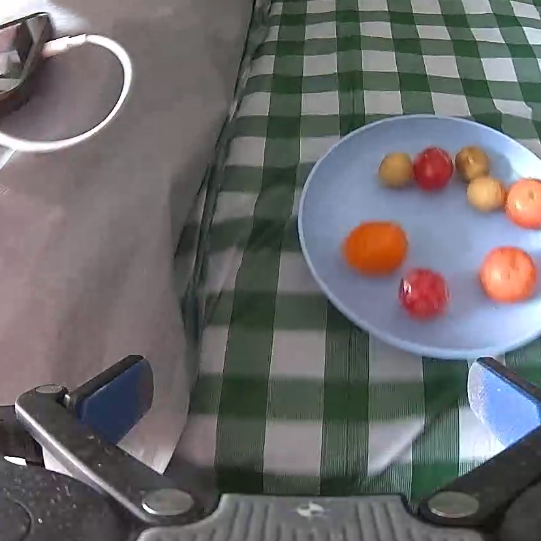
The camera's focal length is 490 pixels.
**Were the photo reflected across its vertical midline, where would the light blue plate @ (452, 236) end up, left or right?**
left

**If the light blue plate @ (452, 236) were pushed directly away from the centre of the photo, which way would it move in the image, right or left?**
right

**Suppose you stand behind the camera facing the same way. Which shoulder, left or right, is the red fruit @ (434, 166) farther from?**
left

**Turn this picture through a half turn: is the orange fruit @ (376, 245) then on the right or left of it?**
left

